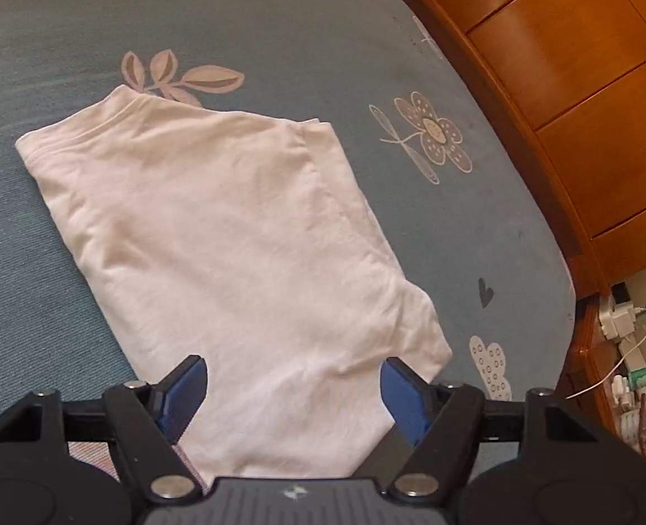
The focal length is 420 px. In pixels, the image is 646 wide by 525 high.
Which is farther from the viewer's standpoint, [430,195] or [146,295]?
[430,195]

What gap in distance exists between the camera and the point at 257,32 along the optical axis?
394 millimetres

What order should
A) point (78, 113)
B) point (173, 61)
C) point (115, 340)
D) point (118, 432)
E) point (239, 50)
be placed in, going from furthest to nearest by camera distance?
1. point (239, 50)
2. point (173, 61)
3. point (78, 113)
4. point (115, 340)
5. point (118, 432)

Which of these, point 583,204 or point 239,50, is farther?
point 583,204

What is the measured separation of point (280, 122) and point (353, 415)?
232 mm

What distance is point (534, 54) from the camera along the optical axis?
28.19 inches

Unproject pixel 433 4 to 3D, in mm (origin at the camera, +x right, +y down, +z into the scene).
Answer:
(254, -571, 775)

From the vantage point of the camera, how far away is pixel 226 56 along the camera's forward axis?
1.133 feet

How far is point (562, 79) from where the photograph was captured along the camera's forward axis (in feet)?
2.30

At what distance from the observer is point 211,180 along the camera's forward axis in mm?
268

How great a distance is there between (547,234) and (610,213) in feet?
0.53

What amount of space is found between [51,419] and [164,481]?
33 mm

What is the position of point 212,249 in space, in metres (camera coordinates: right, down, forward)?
(-0.067, -0.008, 0.249)

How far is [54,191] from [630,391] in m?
1.12

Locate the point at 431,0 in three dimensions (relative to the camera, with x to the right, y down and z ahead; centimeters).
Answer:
(25.1, -58.2, 77.3)

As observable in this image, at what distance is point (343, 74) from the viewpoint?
0.47m

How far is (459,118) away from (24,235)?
0.69m

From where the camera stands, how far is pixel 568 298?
2.413 feet

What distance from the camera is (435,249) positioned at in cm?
44.4

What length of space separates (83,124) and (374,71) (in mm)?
422

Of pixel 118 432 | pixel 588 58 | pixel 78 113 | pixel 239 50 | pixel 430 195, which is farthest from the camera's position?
pixel 588 58

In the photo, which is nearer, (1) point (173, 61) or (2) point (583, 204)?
(1) point (173, 61)

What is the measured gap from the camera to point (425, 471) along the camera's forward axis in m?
0.06
